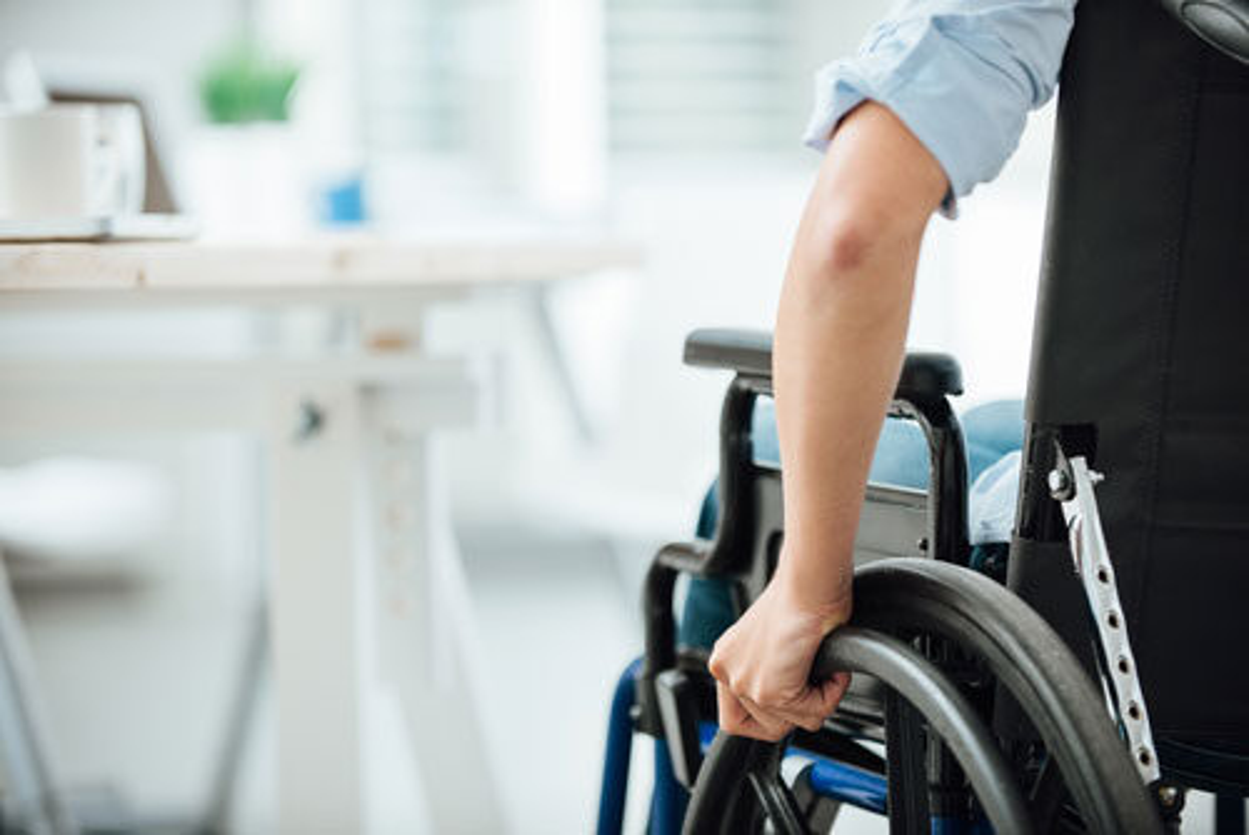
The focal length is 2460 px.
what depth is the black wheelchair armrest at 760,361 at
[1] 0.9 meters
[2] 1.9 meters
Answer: [2]
